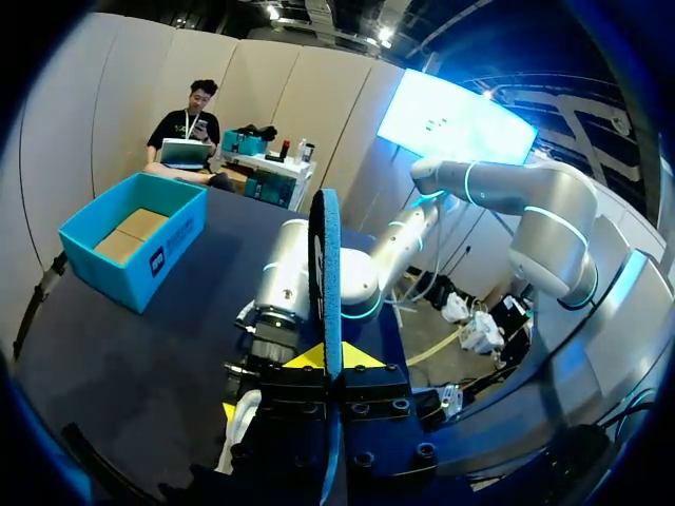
Camera-to-shoe @ (237, 432) range? Round it. The shoe @ (237, 432) has a depth from the camera of 21 cm.
Camera-to-spot at (297, 253) range? Round it. The spot at (297, 253) has a depth from the camera of 38 cm.
Camera-to-spot at (312, 389) range? Round it. The spot at (312, 389) has a depth from the camera of 8 cm.
Camera-to-insole @ (330, 274) range? Round it. The insole @ (330, 274) has a depth from the camera of 9 cm.
Camera-to-spot at (275, 203) range? Round it. The spot at (275, 203) has a depth from the camera of 178 cm.
Camera-to-spot at (187, 408) range? Round it. The spot at (187, 408) has a depth from the camera of 25 cm.
Taking depth into account, what's the distance between the shoe @ (237, 432) and the insole @ (330, 274)? Round it. A string stretched from the shoe @ (237, 432) to the insole @ (330, 274) would measure 30 cm.
How much extra depth does the spot at (504, 281) have over the spot at (157, 198)? Round it. How much farther the spot at (504, 281) is than the spot at (157, 198) from the camera: 158 cm.
